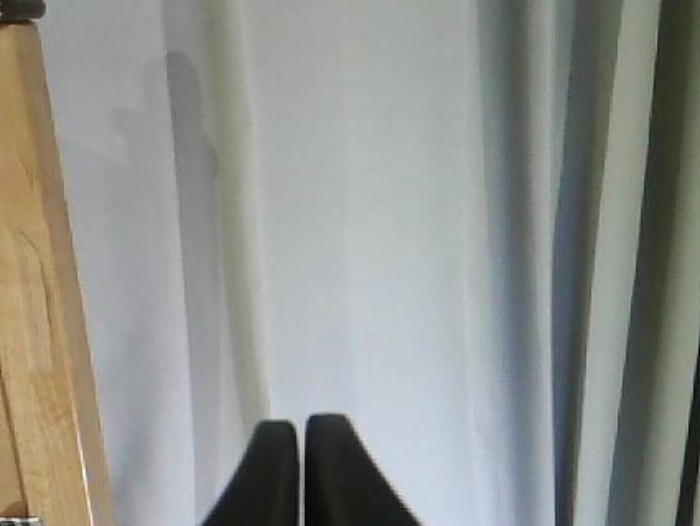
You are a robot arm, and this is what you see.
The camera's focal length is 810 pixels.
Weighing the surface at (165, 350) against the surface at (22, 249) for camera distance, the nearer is the surface at (22, 249).
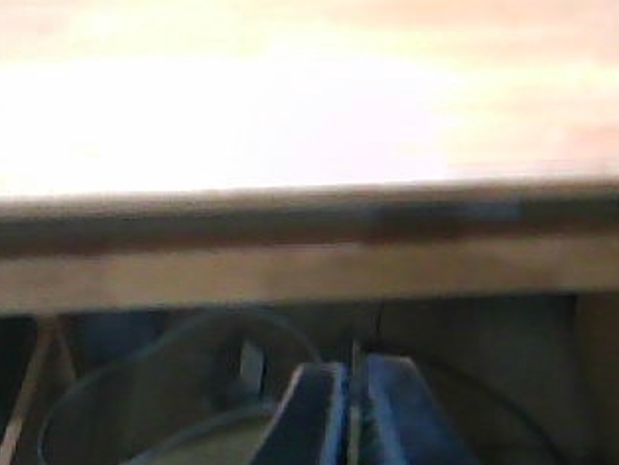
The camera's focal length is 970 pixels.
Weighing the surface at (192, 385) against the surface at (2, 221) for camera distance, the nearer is the surface at (2, 221).
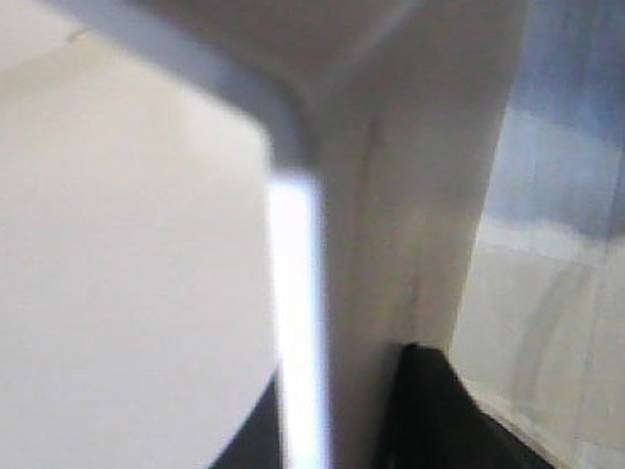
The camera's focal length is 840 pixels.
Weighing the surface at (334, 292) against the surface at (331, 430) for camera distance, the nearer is the surface at (334, 292).
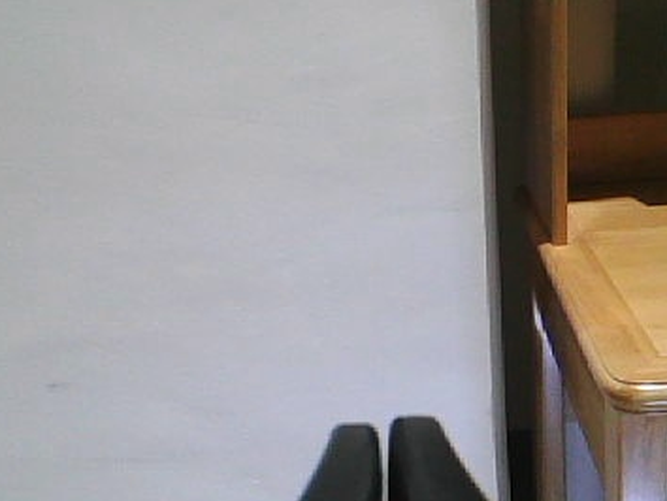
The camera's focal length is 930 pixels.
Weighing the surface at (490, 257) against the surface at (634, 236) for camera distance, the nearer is the surface at (490, 257).
